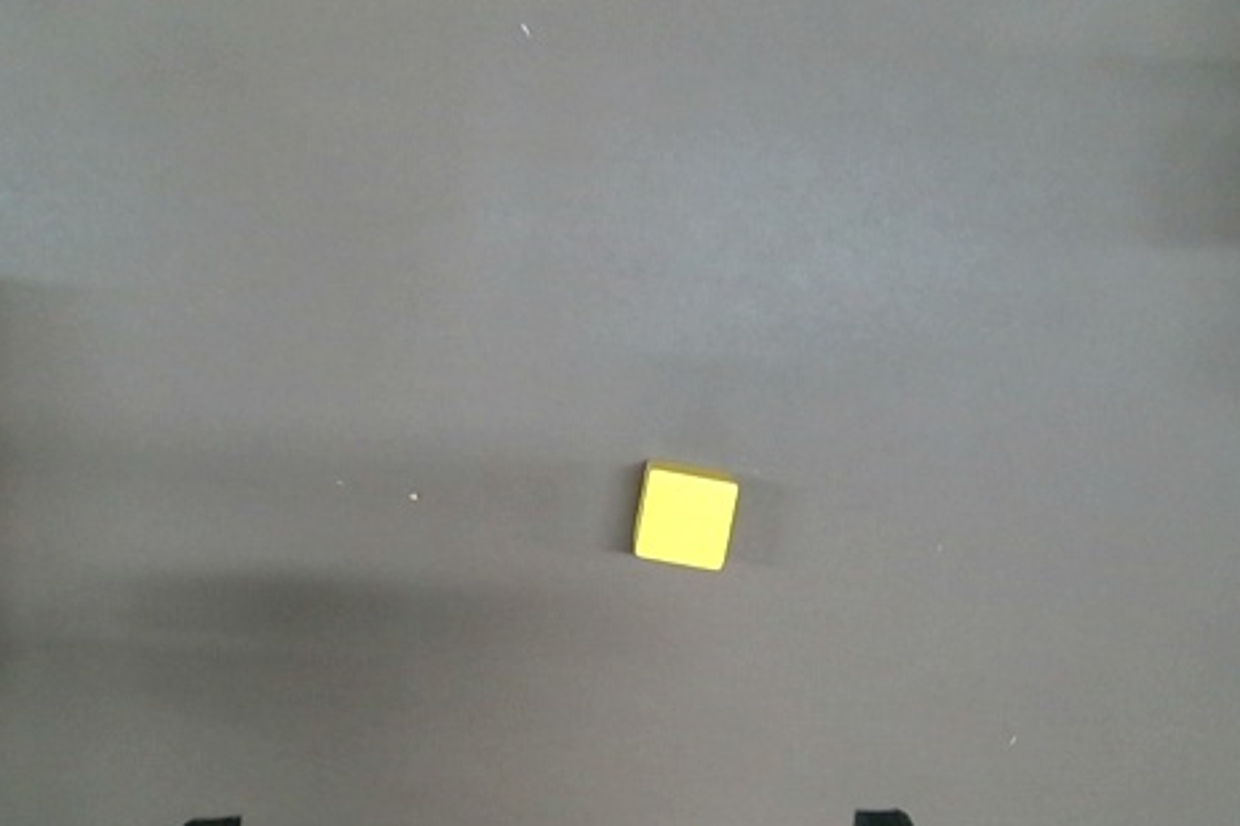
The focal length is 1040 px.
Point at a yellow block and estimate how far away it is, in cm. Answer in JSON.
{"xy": [685, 511], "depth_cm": 56.4}
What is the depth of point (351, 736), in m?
0.64
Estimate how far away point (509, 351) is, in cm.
60.4
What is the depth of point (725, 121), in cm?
58.3
